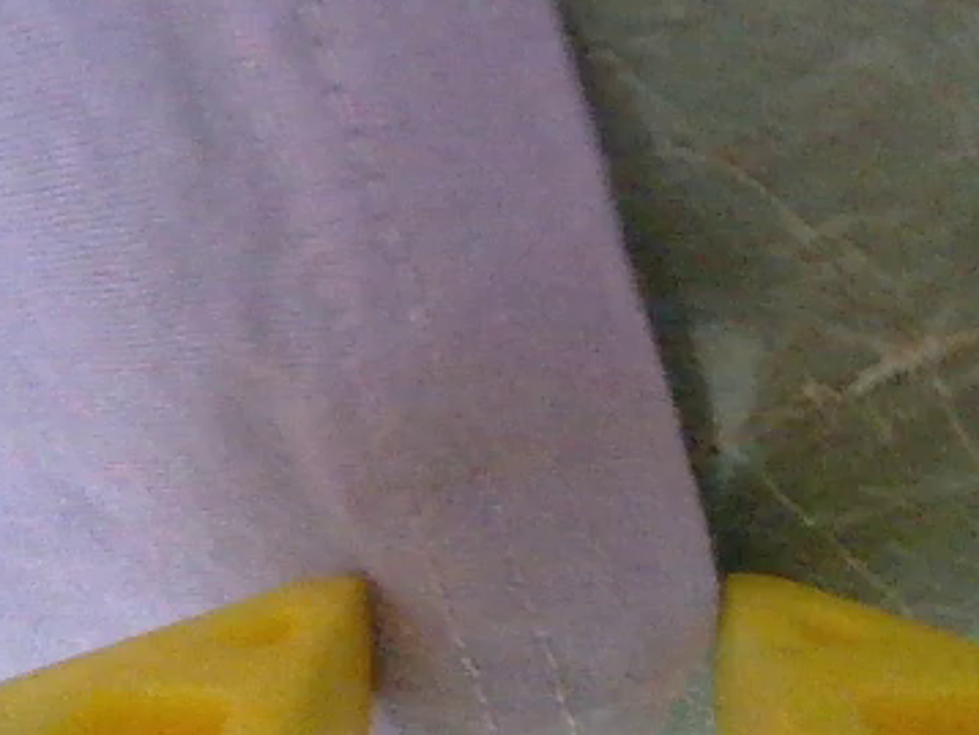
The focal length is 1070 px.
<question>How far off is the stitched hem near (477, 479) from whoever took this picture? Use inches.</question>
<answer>3.4</answer>
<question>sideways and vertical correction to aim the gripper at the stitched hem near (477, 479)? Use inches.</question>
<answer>0.2 to the left, then 0.6 up</answer>
